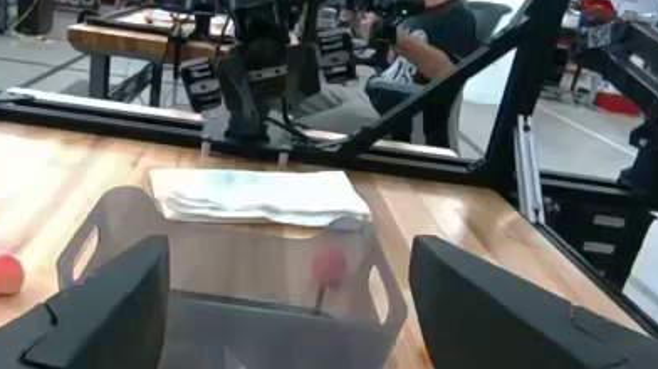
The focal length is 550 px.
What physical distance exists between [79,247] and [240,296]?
0.513 feet

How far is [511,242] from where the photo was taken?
65.5cm

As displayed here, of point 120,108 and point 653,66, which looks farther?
point 653,66

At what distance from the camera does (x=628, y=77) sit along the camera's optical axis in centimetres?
97.4

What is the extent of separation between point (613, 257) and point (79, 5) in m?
4.86

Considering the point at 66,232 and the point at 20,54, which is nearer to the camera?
the point at 66,232

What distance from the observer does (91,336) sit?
0.06 meters

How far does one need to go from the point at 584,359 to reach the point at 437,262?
0.112 feet

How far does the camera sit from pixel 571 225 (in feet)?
2.90

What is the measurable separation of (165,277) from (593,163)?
4.08 metres

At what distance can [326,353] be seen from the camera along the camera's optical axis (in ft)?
0.96

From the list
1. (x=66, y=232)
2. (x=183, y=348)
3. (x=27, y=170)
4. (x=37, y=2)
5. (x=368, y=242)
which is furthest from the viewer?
(x=37, y=2)

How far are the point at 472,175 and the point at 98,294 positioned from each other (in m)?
0.79

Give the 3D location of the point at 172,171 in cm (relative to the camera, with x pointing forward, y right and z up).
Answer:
(62.5, -18.6, 1.5)

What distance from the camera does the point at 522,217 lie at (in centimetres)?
74.5

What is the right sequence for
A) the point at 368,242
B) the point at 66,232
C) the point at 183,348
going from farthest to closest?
1. the point at 66,232
2. the point at 368,242
3. the point at 183,348

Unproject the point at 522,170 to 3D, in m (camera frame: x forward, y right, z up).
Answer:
(0.780, 0.259, 0.020)

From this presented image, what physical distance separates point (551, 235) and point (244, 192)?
372mm

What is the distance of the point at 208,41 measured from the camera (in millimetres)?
1766

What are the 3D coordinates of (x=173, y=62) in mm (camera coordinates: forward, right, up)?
(1761, -522, 408)

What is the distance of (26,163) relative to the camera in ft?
1.92

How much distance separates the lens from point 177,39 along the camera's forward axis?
173.7 cm

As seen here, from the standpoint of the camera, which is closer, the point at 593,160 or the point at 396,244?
the point at 396,244
